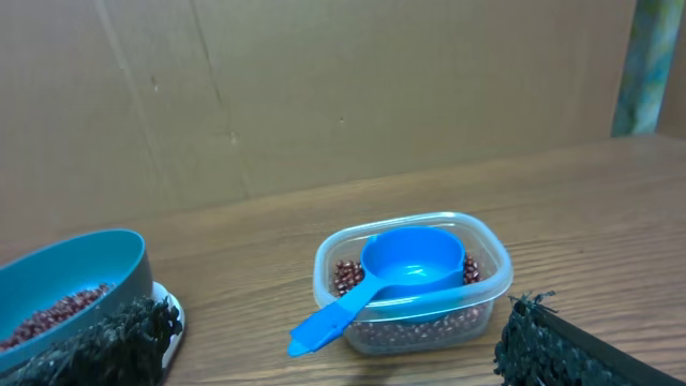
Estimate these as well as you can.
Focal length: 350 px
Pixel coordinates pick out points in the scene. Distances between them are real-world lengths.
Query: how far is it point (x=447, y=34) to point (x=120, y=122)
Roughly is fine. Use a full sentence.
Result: Measured point to point, point (x=447, y=34) and point (x=120, y=122) are 55 cm apart.
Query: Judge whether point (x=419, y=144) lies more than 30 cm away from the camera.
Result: Yes
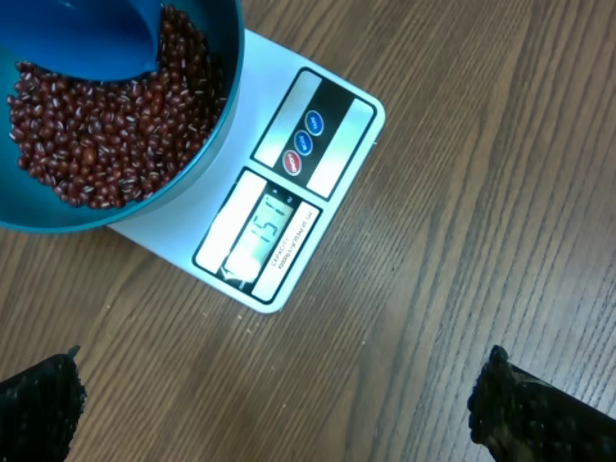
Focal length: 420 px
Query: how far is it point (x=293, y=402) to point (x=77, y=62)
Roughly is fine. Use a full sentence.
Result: Measured point to point, point (x=293, y=402) and point (x=77, y=62) are 23 cm apart.
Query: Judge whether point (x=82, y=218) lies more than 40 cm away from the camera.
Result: No
